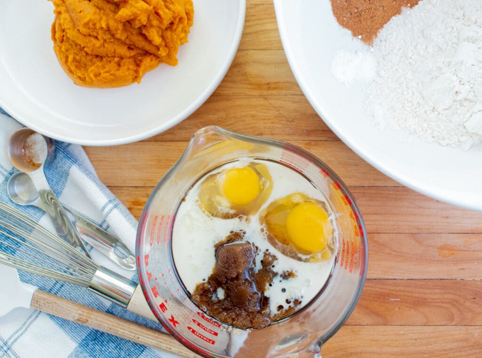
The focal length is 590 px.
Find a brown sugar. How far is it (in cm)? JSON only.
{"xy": [241, 286], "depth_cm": 44.0}
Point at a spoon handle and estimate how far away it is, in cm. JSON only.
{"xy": [56, 211], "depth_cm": 49.7}
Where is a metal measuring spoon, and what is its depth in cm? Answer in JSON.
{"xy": [33, 166], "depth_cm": 50.0}
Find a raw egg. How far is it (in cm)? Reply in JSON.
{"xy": [236, 191], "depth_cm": 45.9}
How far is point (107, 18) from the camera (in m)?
0.452
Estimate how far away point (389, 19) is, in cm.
47.6
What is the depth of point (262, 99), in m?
0.491
